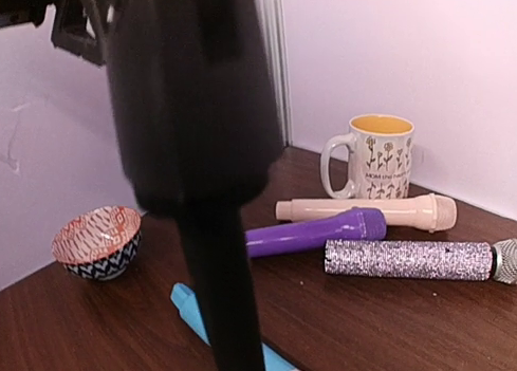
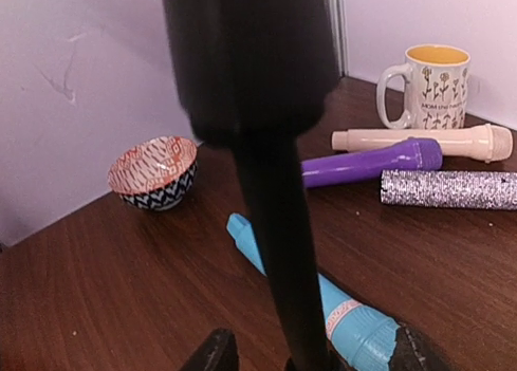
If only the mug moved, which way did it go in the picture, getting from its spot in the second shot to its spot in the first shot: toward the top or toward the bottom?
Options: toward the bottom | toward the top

toward the bottom

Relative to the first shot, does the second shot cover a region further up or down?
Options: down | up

down

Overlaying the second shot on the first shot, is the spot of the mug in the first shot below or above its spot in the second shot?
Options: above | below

below

